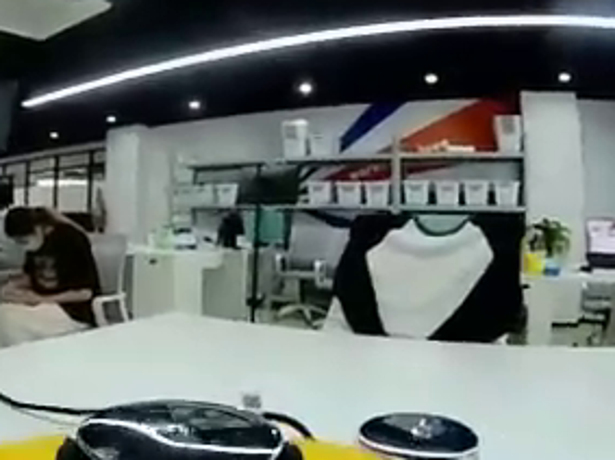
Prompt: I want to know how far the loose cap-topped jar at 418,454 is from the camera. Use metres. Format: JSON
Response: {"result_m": 0.16}

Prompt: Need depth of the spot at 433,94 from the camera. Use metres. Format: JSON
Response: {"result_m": 5.09}

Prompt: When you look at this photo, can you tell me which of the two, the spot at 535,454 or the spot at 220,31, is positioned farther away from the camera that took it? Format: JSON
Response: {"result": "spot at 220,31"}

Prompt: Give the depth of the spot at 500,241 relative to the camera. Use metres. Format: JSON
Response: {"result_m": 0.92}

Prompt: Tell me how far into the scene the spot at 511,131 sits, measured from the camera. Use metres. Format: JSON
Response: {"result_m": 4.44}

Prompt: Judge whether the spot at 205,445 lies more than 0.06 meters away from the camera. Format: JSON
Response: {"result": true}

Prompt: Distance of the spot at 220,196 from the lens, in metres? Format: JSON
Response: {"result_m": 5.48}

